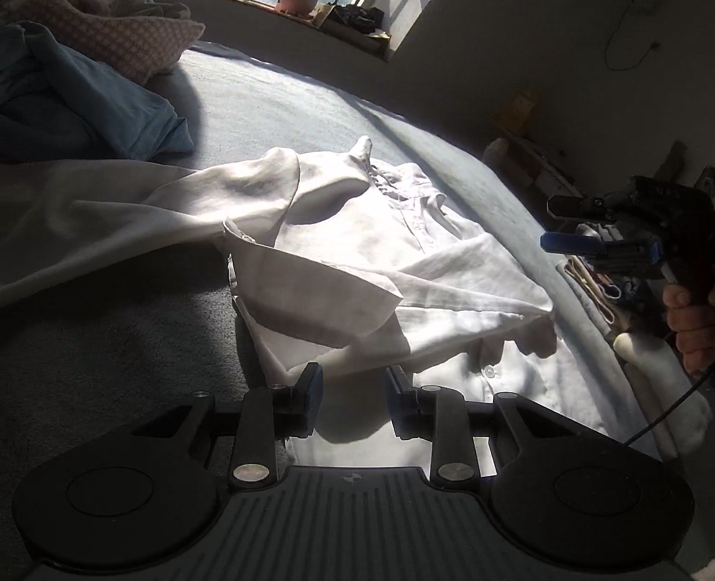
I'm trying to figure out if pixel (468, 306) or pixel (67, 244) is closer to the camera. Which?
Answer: pixel (67, 244)
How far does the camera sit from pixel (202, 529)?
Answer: approx. 4.3 centimeters
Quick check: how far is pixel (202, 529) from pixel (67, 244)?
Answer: approx. 20.1 centimeters
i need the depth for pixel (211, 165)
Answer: approx. 30.7 centimeters
